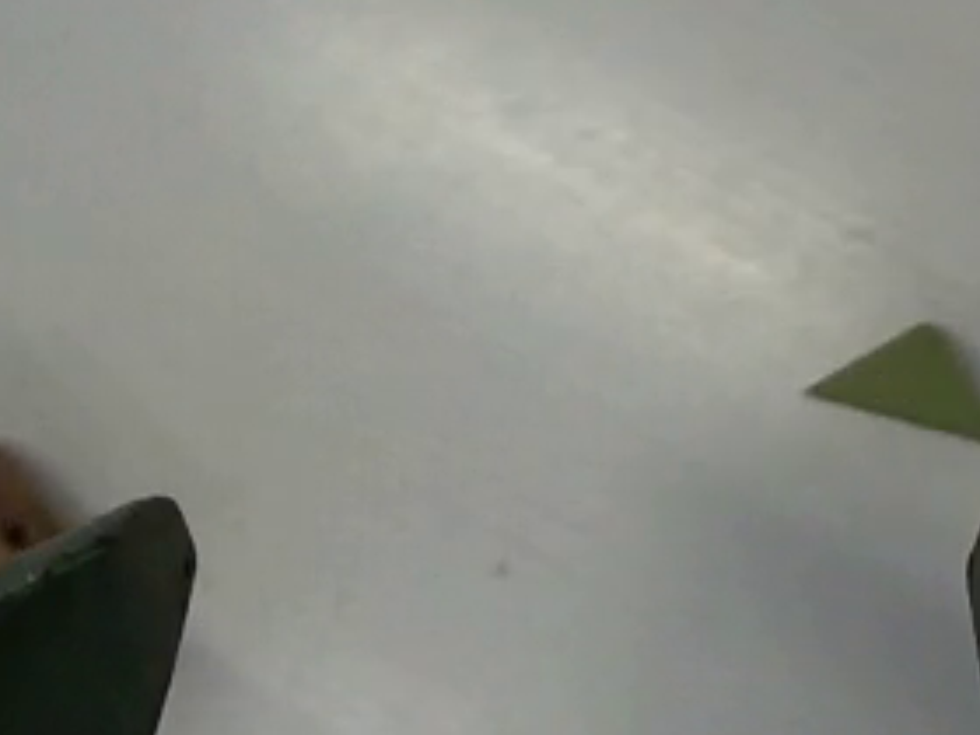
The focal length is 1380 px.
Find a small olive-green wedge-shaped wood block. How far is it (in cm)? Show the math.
Pixel: (918, 376)
Endpoints: (901, 422), (927, 324)
Apparent span = √((927 − 901)² + (422 − 324)²) = 101 px
Physical span ≈ 2.2 cm
Distance from the camera = focal length × physical span / apparent span = 1380 × 2.2 / 101 = 30.1 cm
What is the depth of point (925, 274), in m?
0.293
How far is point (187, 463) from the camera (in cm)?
33.4
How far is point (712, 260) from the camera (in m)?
0.304
